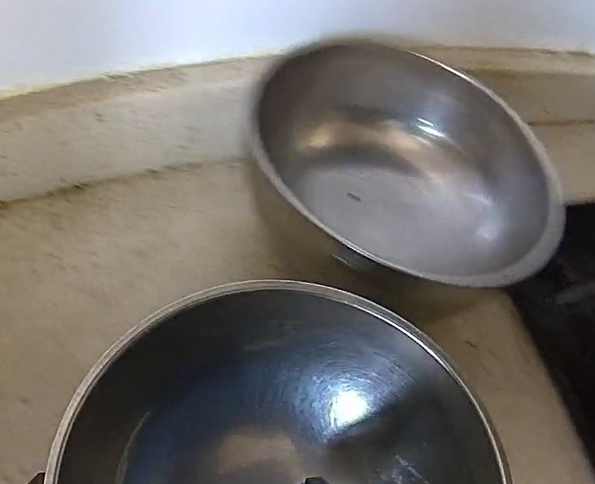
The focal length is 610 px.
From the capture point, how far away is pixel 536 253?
187mm

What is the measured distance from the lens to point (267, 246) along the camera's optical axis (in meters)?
0.240

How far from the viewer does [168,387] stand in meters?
0.146

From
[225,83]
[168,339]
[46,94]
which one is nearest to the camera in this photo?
[168,339]

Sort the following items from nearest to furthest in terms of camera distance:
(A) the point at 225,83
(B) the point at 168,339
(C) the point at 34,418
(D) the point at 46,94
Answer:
(B) the point at 168,339
(C) the point at 34,418
(D) the point at 46,94
(A) the point at 225,83

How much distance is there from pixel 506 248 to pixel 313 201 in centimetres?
7.2

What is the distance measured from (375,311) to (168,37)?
13.2 centimetres

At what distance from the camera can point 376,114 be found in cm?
23.9

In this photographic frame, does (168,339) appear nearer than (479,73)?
Yes

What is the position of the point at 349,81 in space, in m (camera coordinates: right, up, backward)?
(0.021, 0.062, -0.231)

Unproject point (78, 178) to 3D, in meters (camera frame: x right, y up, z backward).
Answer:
(-0.087, 0.027, -0.235)

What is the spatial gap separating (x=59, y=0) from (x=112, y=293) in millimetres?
108

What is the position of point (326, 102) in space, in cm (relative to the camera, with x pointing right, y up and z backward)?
(1.2, 5.3, -22.8)

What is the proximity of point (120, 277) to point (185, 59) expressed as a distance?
0.089 m

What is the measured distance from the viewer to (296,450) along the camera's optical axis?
6.17 inches

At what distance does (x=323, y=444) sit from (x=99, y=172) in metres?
0.145

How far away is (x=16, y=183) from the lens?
0.728ft

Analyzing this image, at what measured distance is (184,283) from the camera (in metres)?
0.222

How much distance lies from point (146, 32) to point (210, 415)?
142 millimetres

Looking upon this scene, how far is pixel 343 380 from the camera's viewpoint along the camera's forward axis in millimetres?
164

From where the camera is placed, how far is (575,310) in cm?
25.0

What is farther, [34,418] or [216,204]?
[216,204]

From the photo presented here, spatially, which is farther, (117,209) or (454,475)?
(117,209)
